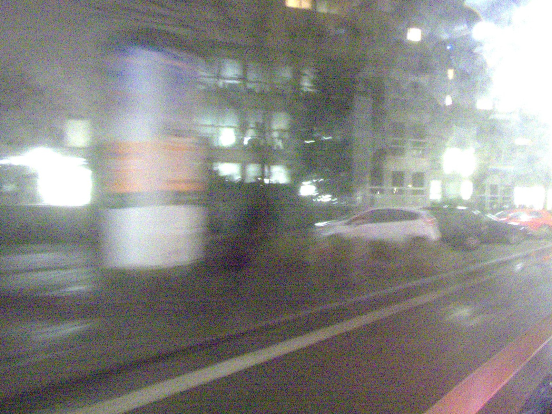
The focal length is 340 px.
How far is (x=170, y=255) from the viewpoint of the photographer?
5.88 meters

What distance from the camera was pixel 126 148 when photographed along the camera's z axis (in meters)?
5.81

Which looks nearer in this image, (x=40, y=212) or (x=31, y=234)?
(x=31, y=234)

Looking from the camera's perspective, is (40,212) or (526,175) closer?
(40,212)

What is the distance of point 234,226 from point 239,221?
0.85 feet

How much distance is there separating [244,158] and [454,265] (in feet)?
56.9

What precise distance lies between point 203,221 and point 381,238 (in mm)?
6040

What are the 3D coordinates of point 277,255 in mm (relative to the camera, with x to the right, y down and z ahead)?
(30, 1049, 7747)

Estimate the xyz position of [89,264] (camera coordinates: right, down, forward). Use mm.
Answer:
(-4006, 1189, 7500)

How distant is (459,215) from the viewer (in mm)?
11883

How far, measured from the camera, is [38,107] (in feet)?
27.4

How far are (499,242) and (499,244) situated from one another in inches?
5.4

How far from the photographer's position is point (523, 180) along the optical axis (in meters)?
44.0

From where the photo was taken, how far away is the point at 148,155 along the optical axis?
5.75 meters

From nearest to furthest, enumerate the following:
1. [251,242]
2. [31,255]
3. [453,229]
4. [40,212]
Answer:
[251,242] → [31,255] → [453,229] → [40,212]

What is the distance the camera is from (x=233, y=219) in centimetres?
1261

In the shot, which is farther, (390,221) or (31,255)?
(390,221)

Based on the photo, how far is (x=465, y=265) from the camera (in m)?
8.40

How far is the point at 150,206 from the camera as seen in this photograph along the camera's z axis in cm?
579

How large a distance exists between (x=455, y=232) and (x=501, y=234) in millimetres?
2764

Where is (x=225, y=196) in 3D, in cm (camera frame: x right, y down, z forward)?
(-181, -37, 1245)

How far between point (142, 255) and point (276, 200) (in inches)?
369

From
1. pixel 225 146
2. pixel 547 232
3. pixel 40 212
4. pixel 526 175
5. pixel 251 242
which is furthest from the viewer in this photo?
pixel 526 175
